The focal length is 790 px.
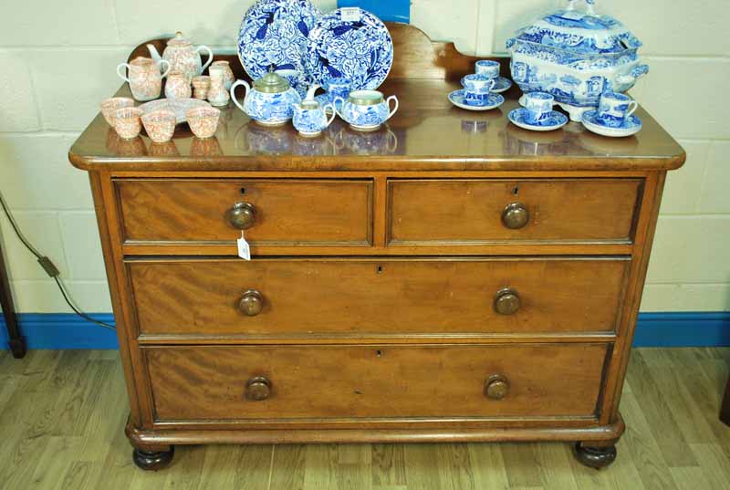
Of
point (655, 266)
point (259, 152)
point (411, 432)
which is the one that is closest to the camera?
point (259, 152)

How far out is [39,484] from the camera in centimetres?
204

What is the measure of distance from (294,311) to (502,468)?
0.73 metres

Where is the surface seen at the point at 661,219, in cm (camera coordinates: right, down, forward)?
(91, -8, 241)

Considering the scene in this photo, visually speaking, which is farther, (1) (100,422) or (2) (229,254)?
(1) (100,422)

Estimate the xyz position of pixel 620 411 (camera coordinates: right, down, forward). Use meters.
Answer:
(0.75, 0.49, 2.31)

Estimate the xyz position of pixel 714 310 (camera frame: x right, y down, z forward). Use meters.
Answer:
(1.14, 0.21, 2.56)

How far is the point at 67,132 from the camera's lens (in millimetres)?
2236

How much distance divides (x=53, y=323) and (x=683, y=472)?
1.93m

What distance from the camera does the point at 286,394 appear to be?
78.6 inches

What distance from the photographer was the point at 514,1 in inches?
82.7

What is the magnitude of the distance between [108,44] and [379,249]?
98cm

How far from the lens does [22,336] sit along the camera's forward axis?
2.52 metres

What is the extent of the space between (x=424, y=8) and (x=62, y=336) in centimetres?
153

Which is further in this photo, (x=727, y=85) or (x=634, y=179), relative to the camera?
(x=727, y=85)

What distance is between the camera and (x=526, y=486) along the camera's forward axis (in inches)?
80.7

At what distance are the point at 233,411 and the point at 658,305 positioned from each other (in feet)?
4.65

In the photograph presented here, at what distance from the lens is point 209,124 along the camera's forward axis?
1724 mm

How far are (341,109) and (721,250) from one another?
1384 mm

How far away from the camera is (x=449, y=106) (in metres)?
1.96

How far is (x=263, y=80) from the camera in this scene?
1.78m

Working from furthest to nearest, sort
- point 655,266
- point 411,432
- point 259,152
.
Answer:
point 655,266 → point 411,432 → point 259,152

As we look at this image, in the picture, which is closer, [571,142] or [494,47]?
[571,142]
